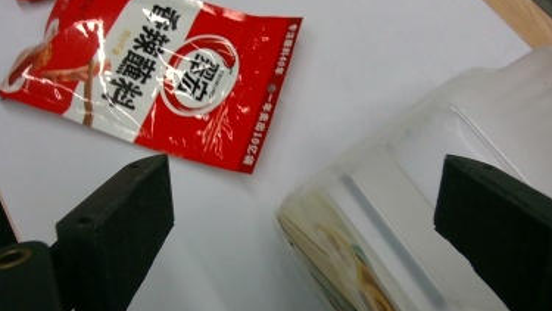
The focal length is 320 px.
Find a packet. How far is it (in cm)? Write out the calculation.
Pixel: (153, 64)
Edges: (46, 33), (277, 98)
Span in the image = sqrt((277 - 46)^2 + (98 - 33)^2) = 240 px
Physical span: about 20.5 cm
Distance from the camera = focal length * physical span / span in the image = 320 * 20.5 / 240 = 27.3 cm
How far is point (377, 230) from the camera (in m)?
0.252
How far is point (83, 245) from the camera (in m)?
0.060
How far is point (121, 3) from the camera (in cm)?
28.5
